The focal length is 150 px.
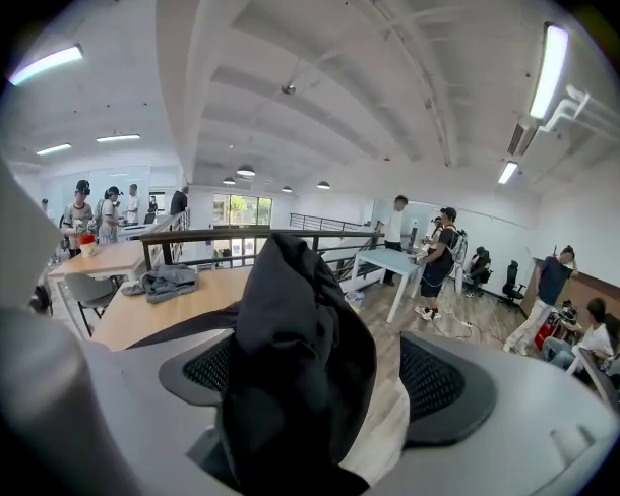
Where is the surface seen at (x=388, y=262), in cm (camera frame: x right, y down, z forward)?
(105.0, 19.1, 190.4)

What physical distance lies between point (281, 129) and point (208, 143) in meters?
2.626

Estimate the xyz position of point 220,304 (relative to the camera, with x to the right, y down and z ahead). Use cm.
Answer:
(-45.0, 27.6, 67.9)

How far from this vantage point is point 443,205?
381.6cm

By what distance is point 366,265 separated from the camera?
3008mm

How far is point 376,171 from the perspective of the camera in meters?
5.644

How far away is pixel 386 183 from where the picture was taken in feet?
17.844

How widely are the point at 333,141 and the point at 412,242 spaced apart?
170.34 inches

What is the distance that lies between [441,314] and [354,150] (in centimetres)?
583.3

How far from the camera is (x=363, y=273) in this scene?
112.22 inches

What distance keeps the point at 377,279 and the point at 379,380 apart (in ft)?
7.095

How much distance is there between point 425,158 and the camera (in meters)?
4.023

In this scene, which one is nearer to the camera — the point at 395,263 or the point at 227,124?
the point at 395,263

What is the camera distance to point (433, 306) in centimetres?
193.8

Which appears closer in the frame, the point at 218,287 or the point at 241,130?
the point at 218,287

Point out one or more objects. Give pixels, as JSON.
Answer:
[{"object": "black cloth", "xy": [296, 358]}]

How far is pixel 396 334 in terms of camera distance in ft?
5.317

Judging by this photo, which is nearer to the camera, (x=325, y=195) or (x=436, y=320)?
(x=436, y=320)
